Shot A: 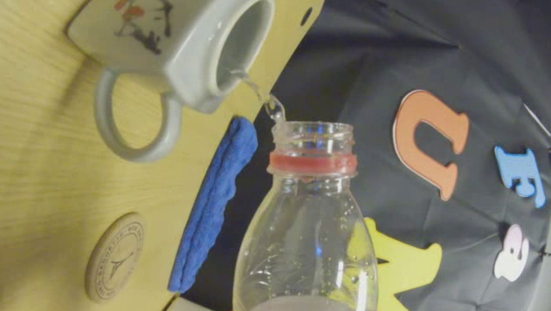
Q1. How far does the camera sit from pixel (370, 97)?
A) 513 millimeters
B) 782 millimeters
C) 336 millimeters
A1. B

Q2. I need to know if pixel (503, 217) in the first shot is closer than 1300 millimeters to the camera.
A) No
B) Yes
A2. B

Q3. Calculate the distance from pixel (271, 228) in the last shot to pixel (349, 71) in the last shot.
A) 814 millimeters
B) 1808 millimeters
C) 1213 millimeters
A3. A

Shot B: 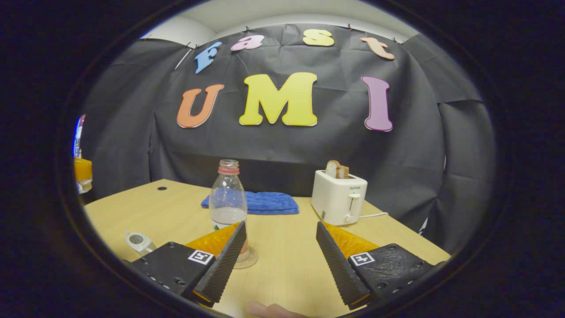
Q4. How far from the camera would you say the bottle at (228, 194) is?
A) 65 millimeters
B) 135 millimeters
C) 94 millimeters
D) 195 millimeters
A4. D

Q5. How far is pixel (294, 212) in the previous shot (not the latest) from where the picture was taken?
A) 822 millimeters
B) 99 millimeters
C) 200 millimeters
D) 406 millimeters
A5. B

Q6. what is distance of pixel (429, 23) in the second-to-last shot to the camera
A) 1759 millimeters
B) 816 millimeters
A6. B

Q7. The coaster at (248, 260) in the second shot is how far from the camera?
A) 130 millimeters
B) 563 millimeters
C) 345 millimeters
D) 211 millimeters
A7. D

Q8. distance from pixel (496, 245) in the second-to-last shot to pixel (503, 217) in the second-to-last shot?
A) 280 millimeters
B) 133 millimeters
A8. B

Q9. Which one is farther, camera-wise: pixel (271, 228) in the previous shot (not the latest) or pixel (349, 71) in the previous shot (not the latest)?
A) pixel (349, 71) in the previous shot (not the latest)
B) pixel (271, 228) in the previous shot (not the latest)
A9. A

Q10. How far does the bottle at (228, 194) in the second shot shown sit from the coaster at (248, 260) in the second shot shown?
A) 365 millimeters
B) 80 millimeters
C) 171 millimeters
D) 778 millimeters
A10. C

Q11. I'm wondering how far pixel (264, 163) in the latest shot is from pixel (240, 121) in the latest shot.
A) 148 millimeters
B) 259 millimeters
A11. B

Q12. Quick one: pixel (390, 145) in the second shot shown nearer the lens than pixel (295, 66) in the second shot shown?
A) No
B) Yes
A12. B

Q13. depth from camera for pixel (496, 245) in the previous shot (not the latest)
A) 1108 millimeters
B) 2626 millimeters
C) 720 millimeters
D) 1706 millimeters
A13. C

